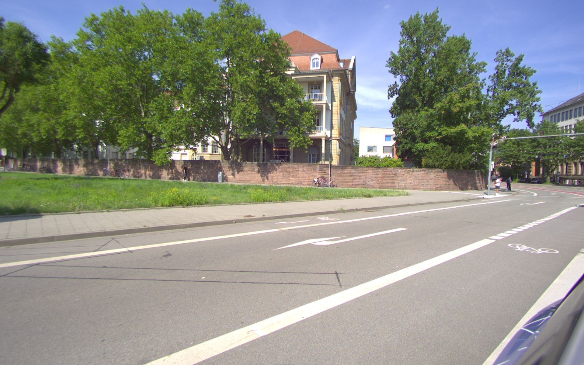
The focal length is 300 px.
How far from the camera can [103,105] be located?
31.9 m

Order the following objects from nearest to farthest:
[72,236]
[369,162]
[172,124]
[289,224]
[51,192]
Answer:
[72,236], [289,224], [51,192], [172,124], [369,162]

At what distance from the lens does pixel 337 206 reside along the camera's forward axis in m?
14.1

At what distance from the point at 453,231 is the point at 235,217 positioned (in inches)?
260

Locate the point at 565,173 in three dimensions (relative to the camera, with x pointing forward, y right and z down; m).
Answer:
(78.09, 71.83, -1.42)

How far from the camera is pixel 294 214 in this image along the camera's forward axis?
11.4 meters

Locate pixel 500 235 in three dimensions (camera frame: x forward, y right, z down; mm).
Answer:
(7999, 5638, 1446)

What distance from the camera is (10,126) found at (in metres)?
42.9

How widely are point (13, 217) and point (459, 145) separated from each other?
41.9 meters

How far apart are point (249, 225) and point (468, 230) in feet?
21.2

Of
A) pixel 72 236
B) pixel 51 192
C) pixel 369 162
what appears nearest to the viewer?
pixel 72 236

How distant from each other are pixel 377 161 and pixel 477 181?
14.7m

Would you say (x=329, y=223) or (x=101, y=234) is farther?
(x=329, y=223)

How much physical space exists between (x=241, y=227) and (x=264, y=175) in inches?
918

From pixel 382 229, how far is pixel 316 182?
21.2 meters

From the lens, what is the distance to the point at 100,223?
8142 mm

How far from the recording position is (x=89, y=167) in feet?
137

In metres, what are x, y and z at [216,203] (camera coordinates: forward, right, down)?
(12.54, -2.96, 1.00)

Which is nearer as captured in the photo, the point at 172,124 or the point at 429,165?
the point at 172,124

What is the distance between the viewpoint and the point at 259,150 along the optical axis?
43.3 m

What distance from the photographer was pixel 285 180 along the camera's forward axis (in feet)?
103

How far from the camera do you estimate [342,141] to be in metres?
46.8

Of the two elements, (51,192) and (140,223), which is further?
(51,192)
